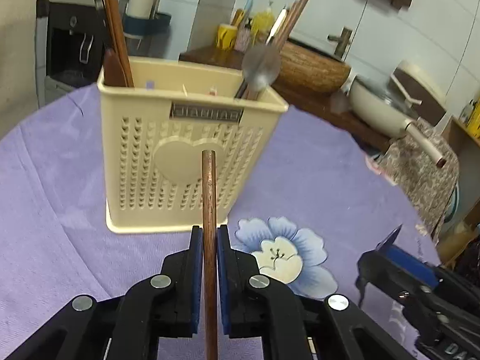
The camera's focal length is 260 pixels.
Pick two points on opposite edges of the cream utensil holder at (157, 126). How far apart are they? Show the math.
Actual size ≈ 13.2 cm
Opposite edges: (103, 147), (270, 136)
Apparent size = √((270 − 103)² + (147 − 136)²) = 167 px
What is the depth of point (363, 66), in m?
0.986
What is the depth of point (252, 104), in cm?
17.9
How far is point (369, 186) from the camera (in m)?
0.425
